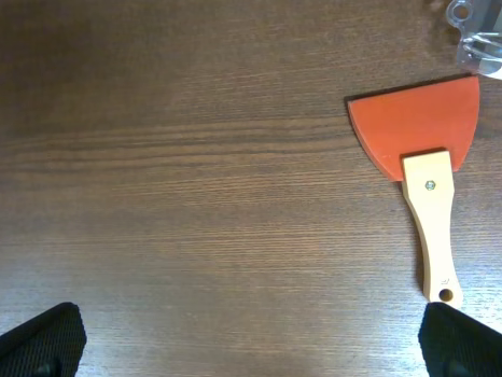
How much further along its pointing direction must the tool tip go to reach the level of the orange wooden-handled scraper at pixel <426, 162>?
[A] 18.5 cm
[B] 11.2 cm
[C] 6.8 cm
A
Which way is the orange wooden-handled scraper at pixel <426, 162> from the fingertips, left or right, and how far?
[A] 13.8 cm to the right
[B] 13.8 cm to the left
A
